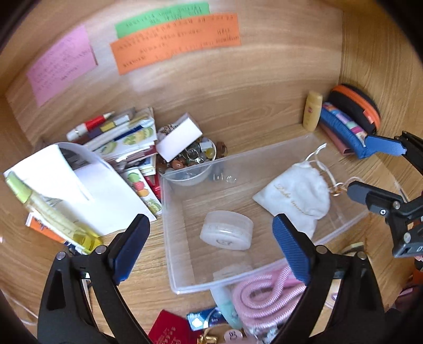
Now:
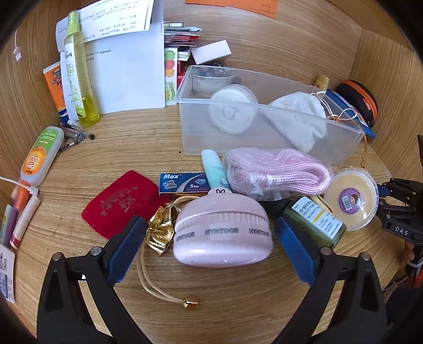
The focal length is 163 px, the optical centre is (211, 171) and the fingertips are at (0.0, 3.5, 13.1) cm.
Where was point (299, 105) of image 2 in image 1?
[297, 188]
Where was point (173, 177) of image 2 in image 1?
[197, 316]
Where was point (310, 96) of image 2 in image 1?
[309, 172]
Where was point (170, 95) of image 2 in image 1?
[156, 208]
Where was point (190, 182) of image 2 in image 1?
[210, 317]
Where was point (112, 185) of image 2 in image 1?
[155, 325]
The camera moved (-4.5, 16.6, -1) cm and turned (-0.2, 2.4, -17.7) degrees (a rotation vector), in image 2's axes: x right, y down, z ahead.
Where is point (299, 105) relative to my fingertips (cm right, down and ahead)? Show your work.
In image 1: (297, 188)
Lens distortion: too large to triangulate
Estimated depth ≈ 22.4 cm
Right of the camera ≈ 14.5 cm
Down from the camera ≈ -10.9 cm
Offset = (right, down, depth) - fingertips = (14.5, -10.9, 22.4) - (0.0, 3.5, 13.1) = (14.5, -14.4, 9.3) cm
Between the fingers? no
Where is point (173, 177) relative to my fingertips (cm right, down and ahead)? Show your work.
In image 1: (197, 316)
Lens distortion: too large to triangulate
Estimated depth ≈ 15.5 cm
Right of the camera = (x - centre x) * depth / focal length = (173 - 211) * 15.5 / 163 = -3.6 cm
Down from the camera = (y - centre y) * depth / focal length = (177 - 171) * 15.5 / 163 = 0.6 cm
Offset = (right, down, depth) - fingertips = (-3.6, 0.6, 15.5) - (0.0, 3.5, 13.1) = (-3.6, -2.9, 2.4) cm
Between the fingers? no
